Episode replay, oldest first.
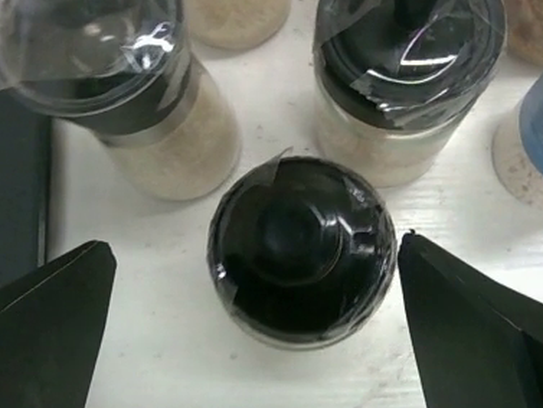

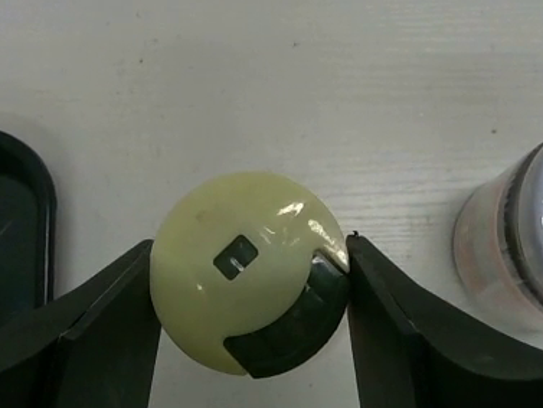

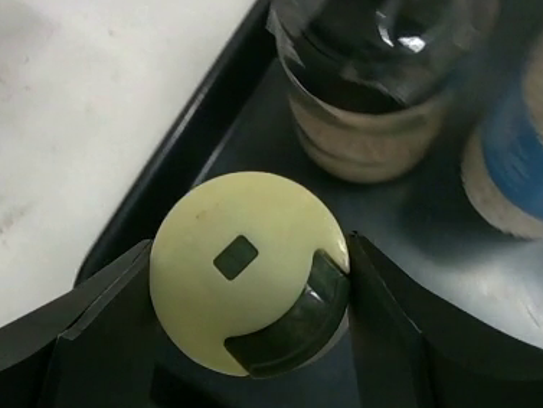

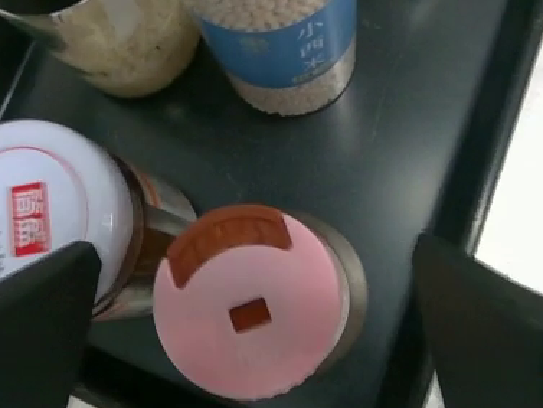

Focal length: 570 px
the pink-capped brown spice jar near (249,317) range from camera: 136 millimetres
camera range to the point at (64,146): 161 millimetres
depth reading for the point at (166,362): 245 millimetres
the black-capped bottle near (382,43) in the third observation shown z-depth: 151 millimetres
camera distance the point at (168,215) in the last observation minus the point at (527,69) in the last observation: -30 millimetres
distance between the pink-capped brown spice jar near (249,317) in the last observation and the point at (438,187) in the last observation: 133 millimetres
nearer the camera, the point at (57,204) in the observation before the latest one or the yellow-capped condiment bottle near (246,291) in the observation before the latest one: The yellow-capped condiment bottle near (246,291) in the observation before the latest one
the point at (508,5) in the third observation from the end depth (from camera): 246 millimetres
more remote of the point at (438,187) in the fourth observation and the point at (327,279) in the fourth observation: The point at (438,187) in the fourth observation
